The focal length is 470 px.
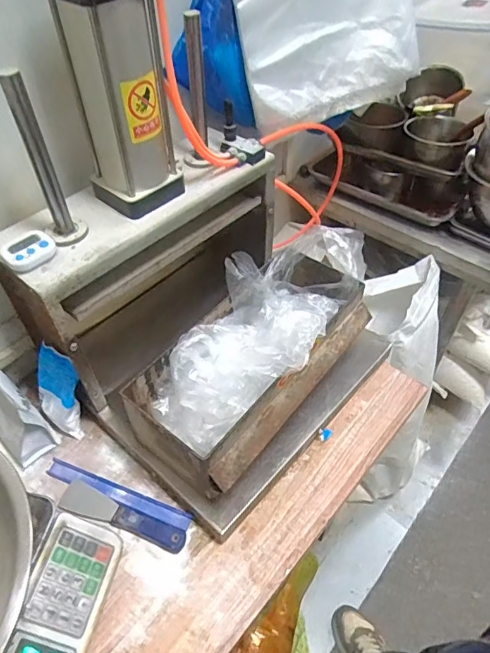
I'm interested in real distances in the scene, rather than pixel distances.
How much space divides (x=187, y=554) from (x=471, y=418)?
138.8 cm

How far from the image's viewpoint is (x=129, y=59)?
0.596 meters

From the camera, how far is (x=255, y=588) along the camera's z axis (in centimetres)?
68.7

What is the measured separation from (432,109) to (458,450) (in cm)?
114.3

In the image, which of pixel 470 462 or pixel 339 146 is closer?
pixel 339 146

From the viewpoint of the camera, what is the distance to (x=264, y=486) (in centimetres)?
74.3

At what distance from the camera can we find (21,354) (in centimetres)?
90.4

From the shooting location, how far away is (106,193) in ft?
2.438

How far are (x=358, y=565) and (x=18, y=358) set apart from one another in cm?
114.4

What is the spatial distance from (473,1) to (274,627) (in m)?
1.802

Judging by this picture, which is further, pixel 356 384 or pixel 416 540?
pixel 416 540

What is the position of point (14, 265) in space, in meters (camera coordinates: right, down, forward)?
(-0.315, -0.084, 0.636)

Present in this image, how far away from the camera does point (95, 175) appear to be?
742 mm

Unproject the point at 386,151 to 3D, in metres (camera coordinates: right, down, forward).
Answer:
(0.354, -0.439, 1.184)

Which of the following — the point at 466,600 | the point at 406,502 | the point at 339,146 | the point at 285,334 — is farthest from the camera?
the point at 406,502

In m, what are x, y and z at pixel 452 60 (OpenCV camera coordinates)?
(0.648, -0.833, 1.481)

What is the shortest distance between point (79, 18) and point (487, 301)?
1.292m

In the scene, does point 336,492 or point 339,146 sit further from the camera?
point 339,146

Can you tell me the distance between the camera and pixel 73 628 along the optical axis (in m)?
0.620

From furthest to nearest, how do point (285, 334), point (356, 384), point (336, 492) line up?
1. point (356, 384)
2. point (336, 492)
3. point (285, 334)

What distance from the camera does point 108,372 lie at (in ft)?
2.998

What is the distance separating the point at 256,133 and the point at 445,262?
553 mm

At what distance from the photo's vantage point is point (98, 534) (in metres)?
0.691
